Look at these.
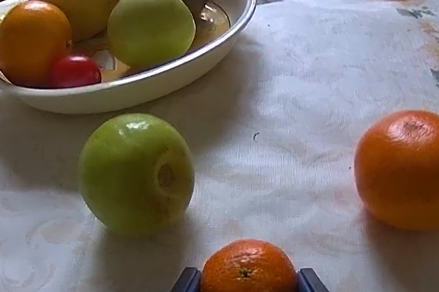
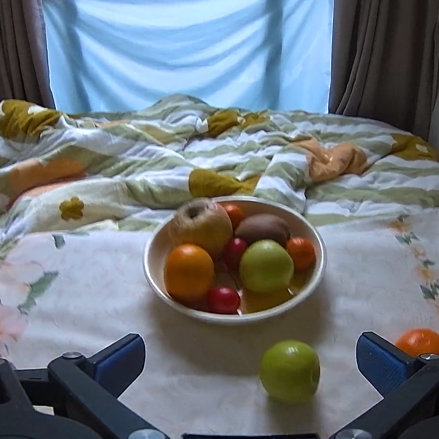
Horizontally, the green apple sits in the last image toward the right.
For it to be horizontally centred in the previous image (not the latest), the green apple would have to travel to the right.
